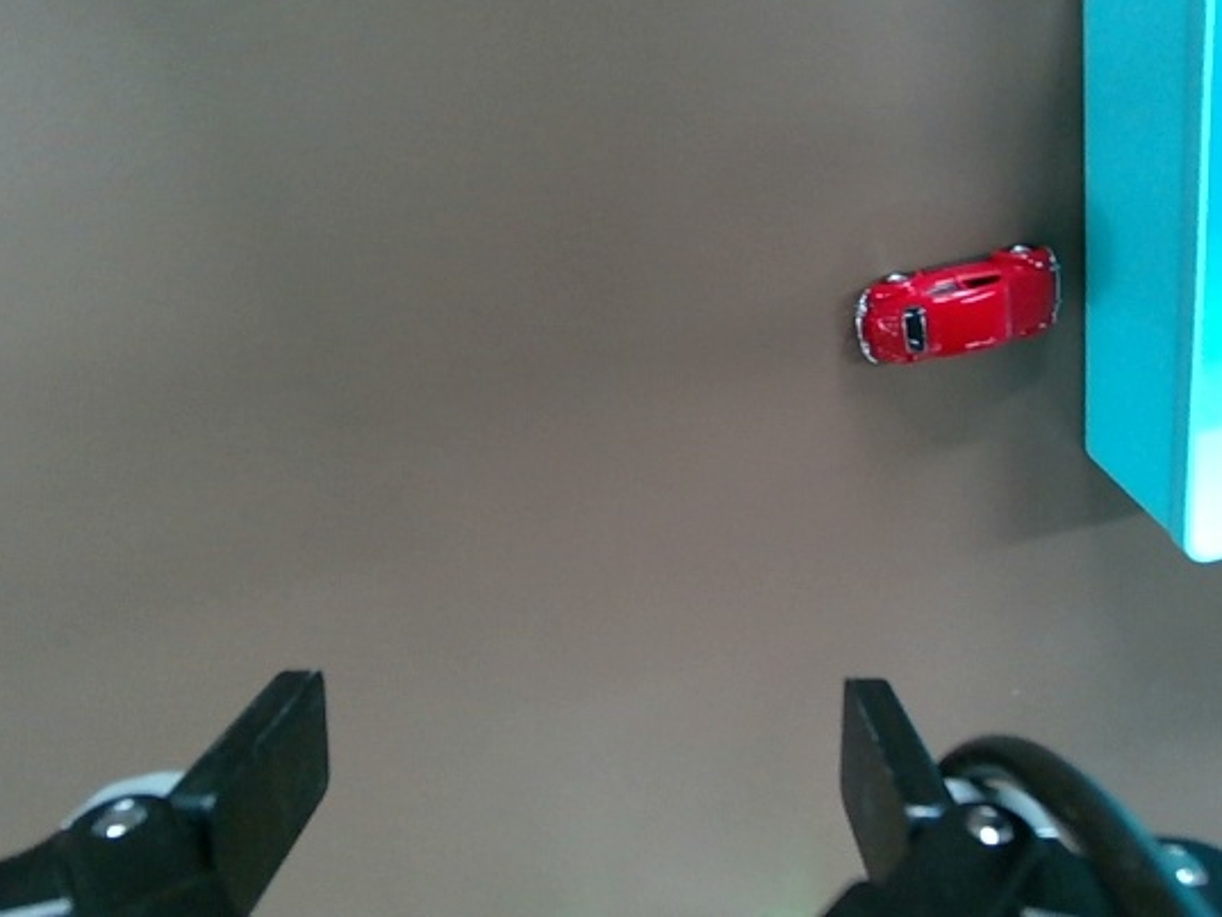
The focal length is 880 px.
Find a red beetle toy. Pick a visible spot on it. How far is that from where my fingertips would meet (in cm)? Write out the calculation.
Where the fingertips would meet: pixel (591, 695), depth ≈ 16.4 cm
Red beetle toy: pixel (991, 301), depth ≈ 44.9 cm
Forward = object depth - fingertip depth = 44.9 - 16.4 = 28.5 cm
Right of the fingertips ≈ 18.5 cm
Down from the fingertips ≈ -9.7 cm
Total distance = sqrt(forward^2 + right^2 + down^2) = sqrt(28.5^2 + 18.5^2 + (-9.7)^2) = 35.3 cm
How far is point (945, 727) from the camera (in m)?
0.576
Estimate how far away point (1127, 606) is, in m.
0.561
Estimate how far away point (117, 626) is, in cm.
47.9
